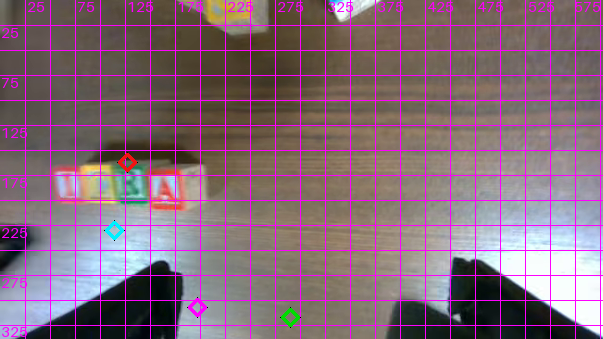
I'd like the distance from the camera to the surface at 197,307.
26.6 centimeters

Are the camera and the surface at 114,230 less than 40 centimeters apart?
yep

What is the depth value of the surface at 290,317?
24.4 centimeters

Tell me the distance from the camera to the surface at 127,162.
24.5 centimeters

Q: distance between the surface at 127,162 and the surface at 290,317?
18.1 centimeters

